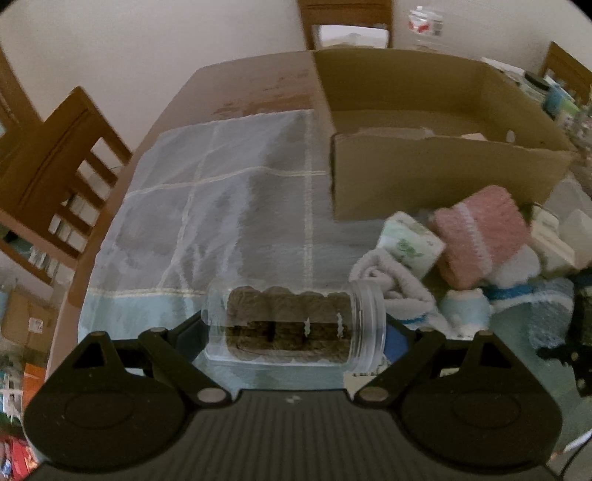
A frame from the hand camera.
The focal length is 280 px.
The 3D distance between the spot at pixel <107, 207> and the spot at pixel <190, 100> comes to 0.29m.
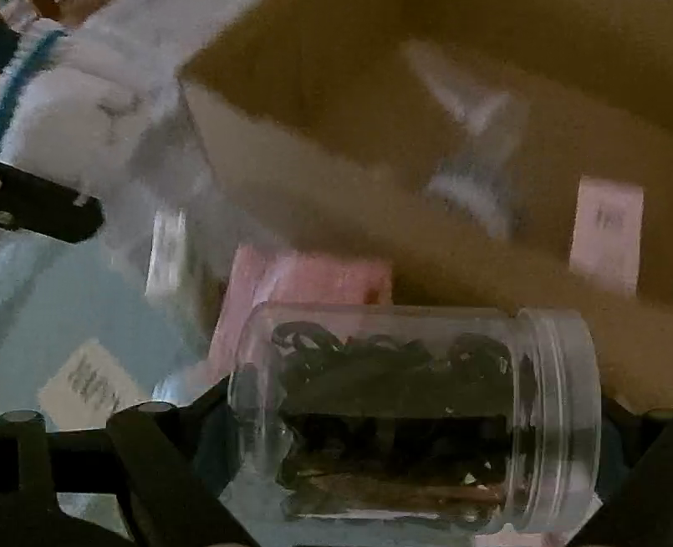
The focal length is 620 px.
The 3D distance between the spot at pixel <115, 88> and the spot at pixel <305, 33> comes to 0.21m.
